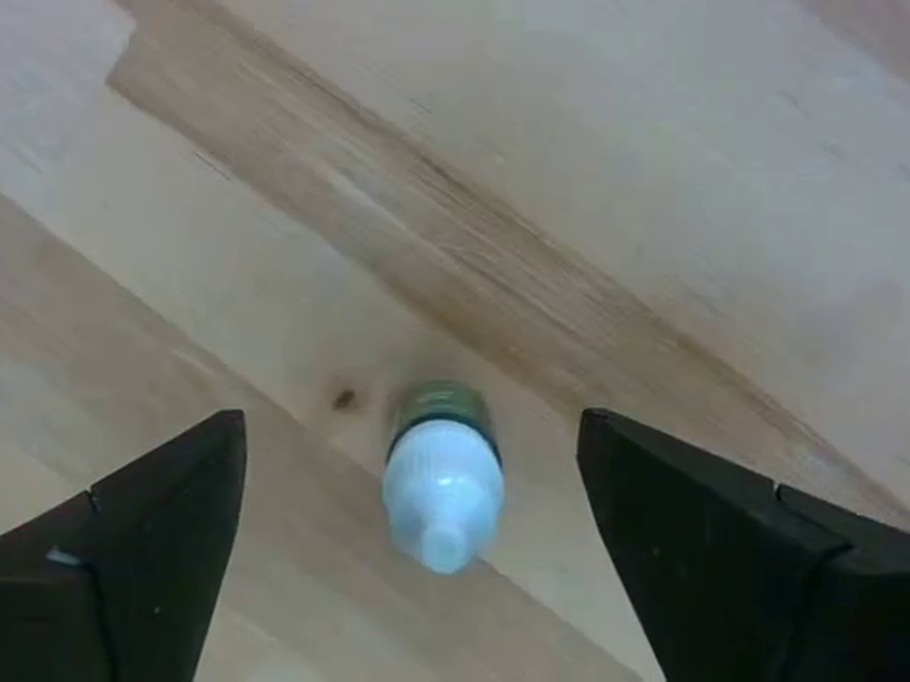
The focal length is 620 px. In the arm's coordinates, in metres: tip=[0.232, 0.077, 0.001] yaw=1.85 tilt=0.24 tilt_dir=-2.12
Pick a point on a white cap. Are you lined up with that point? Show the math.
White cap: at (444, 472)
Where the gripper would land: (428, 447)
Offset right in the image: about 0.004 m
Offset up in the image: about 0.005 m (measured in the arm's xy plane; from this camera angle, the point appears below the landing spot)
Image right, in the arm's axes = (cos(yaw), sin(yaw)) = (cos(1.85), sin(1.85)) = (-0.276, 0.961)
Image up, in the arm's axes = (-sin(yaw), cos(yaw)) = (-0.961, -0.276)
Move = offset right * image right + offset up * image up = 0.004 * (-0.276, 0.961) + 0.005 * (-0.961, -0.276) = (-0.006, 0.002) m
Target = tip + move = (0.232, 0.077) + (-0.006, 0.002) = (0.226, 0.079) m
Length of the move = sqrt((-0.006)^2 + 0.002^2) = 0.006 m
Lined up (within 0.02 m)? 0.006 < 0.02, so yes
